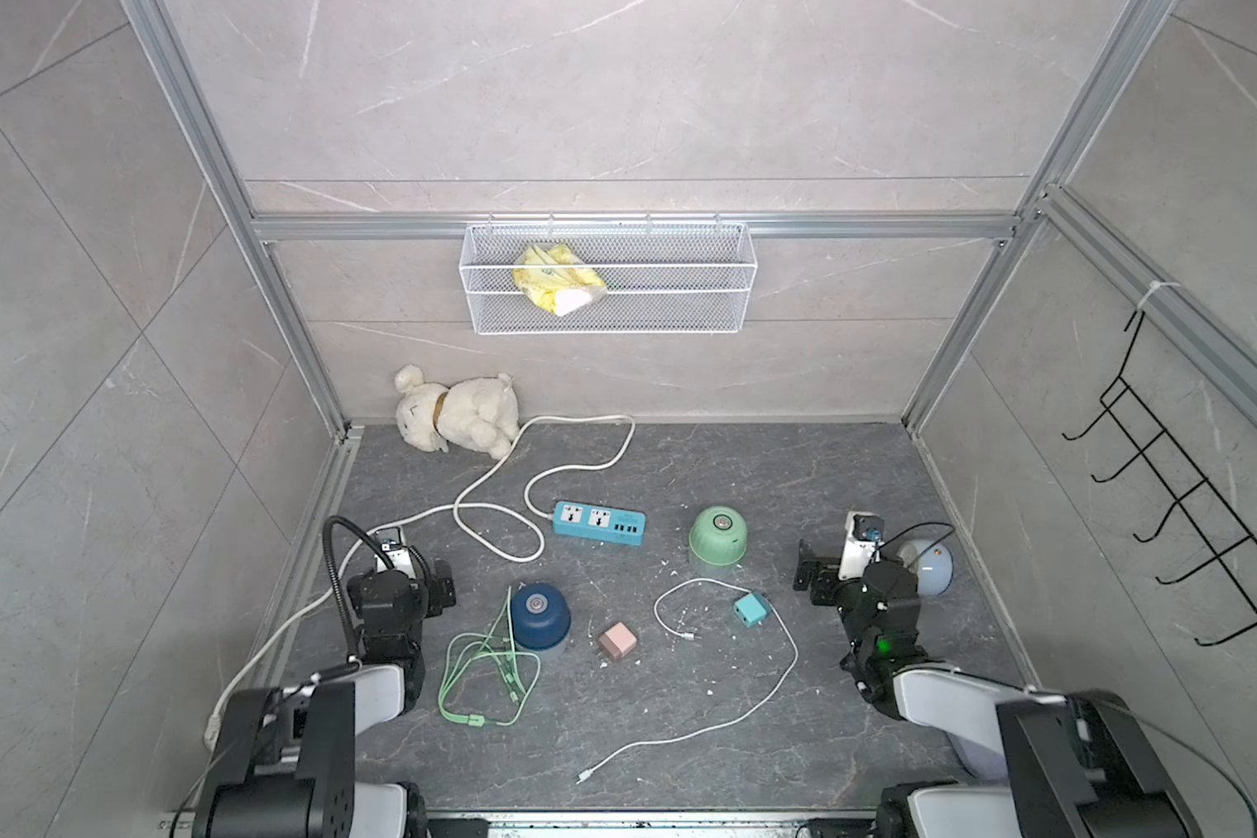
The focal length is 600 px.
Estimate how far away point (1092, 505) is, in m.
0.861
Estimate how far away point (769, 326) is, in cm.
110.4
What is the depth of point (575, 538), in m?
1.048
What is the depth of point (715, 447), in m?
1.191
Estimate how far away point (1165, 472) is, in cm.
72.8
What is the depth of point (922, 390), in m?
1.206
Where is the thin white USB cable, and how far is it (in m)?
(784, 625), 0.946 m
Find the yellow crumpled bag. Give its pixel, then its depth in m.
(556, 277), 0.865 m
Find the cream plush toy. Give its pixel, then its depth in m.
(487, 424), 1.107 m
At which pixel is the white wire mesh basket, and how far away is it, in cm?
(657, 270), 92.8 cm
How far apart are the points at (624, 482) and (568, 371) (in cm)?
24.4
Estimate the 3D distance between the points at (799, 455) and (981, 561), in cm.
36.3
